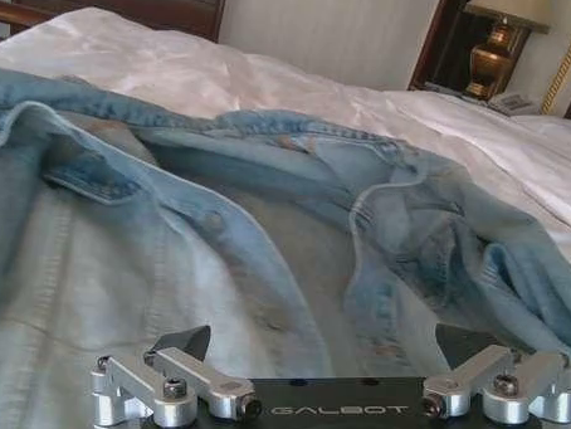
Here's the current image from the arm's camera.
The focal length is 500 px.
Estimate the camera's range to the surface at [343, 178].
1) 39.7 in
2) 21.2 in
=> 2
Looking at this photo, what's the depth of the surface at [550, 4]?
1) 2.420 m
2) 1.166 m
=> 1
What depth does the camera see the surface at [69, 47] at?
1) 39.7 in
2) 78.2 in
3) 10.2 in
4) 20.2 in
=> 1
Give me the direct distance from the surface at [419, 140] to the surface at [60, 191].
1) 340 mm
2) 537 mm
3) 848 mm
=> 3
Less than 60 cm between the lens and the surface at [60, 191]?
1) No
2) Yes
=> 2
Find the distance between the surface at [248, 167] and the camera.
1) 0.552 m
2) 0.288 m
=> 1
